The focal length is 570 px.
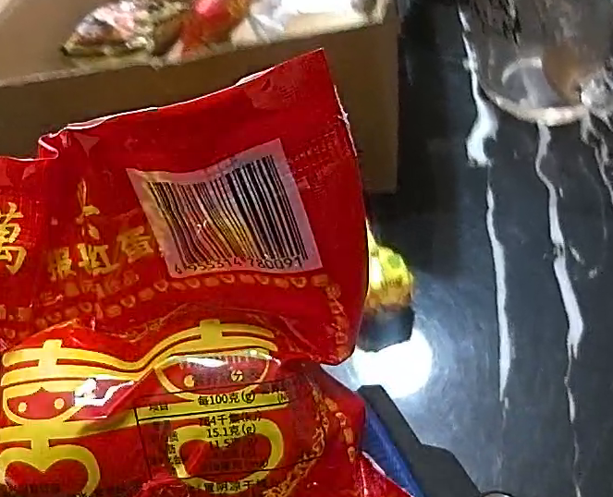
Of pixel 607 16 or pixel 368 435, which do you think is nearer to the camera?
pixel 368 435

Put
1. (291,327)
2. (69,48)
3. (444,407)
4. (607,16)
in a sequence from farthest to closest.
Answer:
(69,48)
(607,16)
(444,407)
(291,327)

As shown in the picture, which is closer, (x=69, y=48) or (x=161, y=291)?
(x=161, y=291)

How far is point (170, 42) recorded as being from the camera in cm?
38.2

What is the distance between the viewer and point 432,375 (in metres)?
0.20

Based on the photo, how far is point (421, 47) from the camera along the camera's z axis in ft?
1.12

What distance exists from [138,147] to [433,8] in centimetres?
34.7

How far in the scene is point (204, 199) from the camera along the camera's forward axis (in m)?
0.09

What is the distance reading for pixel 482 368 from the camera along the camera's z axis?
20.1cm

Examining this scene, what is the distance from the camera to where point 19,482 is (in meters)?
0.08

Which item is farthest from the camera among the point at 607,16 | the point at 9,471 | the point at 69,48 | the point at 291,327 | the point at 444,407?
the point at 69,48

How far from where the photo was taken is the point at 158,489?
0.09 meters

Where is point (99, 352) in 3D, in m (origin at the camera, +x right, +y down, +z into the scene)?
(-0.035, 0.018, 0.093)

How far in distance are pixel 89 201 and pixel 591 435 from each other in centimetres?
17.8

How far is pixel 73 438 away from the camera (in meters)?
0.08

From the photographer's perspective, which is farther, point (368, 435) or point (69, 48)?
point (69, 48)

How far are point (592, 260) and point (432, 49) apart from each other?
0.18 metres

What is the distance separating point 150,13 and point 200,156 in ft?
1.08

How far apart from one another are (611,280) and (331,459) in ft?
0.57

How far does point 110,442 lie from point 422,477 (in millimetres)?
50

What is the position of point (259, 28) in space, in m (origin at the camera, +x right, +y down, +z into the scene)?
(-0.026, -0.142, 0.348)

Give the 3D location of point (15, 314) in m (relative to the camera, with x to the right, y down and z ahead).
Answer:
(-0.056, 0.013, 0.099)

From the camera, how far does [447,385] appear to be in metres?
0.20
